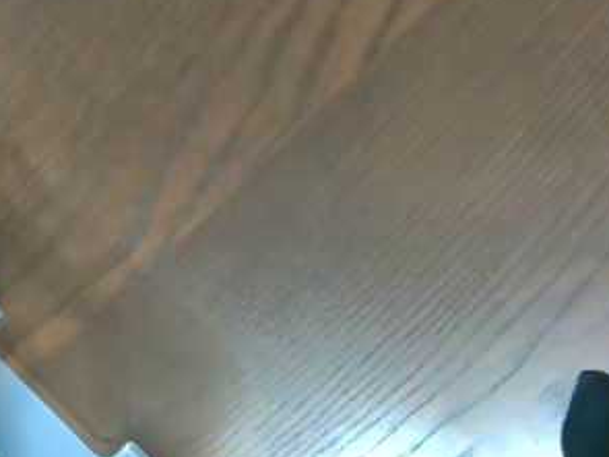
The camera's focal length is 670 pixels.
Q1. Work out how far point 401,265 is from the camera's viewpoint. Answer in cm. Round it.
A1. About 36 centimeters

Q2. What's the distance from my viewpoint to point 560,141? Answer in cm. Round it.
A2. About 34 centimeters

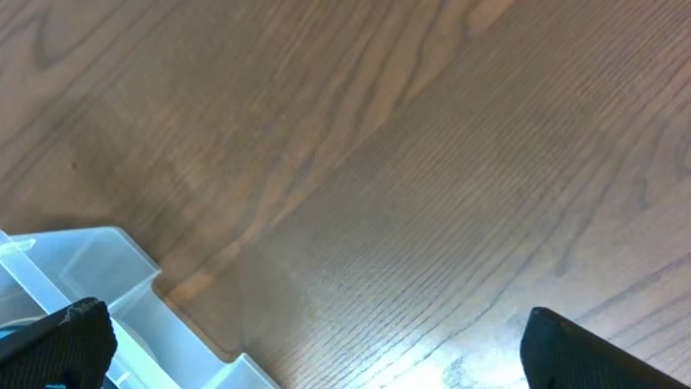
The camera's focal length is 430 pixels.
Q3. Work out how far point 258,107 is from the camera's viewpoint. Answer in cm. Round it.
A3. About 36 centimeters

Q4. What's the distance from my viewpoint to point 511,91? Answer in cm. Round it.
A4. About 34 centimeters

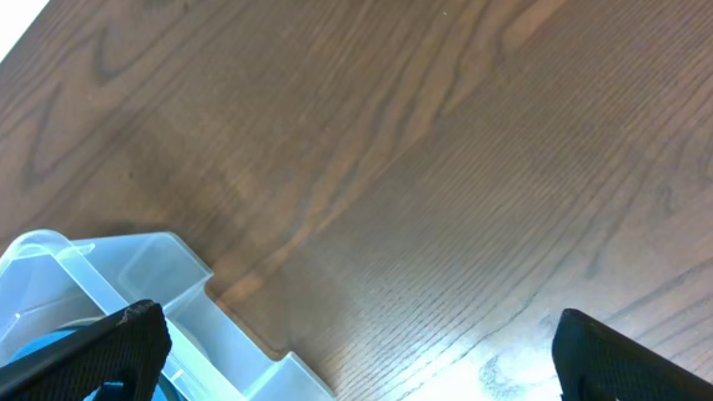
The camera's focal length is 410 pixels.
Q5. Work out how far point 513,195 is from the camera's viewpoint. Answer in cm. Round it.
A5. About 34 centimeters

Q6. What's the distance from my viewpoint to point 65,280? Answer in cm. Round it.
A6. About 34 centimeters

